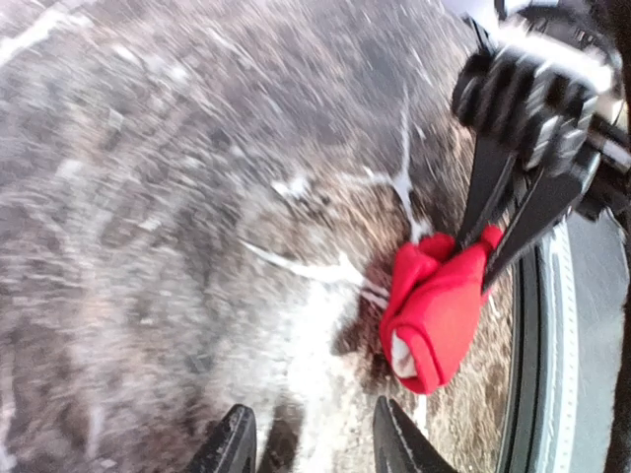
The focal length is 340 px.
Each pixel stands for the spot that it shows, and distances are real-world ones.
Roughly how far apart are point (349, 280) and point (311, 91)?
0.107m

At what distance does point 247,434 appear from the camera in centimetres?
7.9

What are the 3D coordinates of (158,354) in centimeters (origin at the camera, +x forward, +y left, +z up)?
(10.0, 4.9, -3.8)

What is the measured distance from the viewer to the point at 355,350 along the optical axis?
13.4 cm

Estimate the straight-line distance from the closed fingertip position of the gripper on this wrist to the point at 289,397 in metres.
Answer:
0.026

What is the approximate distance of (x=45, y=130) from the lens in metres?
0.103

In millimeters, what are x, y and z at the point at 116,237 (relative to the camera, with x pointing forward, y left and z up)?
(106, 67, 0)

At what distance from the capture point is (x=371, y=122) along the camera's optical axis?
0.191 m

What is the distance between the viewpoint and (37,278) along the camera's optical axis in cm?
8.7

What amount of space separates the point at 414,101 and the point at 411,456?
0.753 ft

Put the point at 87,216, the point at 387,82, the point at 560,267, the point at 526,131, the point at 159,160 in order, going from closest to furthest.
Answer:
the point at 526,131
the point at 87,216
the point at 159,160
the point at 387,82
the point at 560,267

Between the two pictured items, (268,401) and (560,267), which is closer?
(268,401)

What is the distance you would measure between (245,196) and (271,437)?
9.3 cm

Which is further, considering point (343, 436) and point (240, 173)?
point (240, 173)

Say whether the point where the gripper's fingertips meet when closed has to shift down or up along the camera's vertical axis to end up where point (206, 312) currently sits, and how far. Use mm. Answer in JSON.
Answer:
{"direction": "up", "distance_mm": 26}

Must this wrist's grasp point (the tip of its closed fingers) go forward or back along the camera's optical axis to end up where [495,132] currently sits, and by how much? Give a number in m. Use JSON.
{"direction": "back", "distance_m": 0.024}

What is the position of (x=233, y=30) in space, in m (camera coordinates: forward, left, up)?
(0.168, 0.043, 0.121)

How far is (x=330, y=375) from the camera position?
12.5 centimetres

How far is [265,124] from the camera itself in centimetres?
15.3

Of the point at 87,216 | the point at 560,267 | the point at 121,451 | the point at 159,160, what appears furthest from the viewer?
the point at 560,267

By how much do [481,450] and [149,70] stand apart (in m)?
0.262

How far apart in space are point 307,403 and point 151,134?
12.3cm

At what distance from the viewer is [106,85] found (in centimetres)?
12.2

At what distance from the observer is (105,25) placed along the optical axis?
5.14 inches

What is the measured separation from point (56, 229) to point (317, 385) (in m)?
0.112

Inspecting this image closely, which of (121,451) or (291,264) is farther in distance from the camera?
(291,264)

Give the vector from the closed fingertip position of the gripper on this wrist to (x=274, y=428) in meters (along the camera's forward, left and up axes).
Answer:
(0.017, 0.014, -0.016)
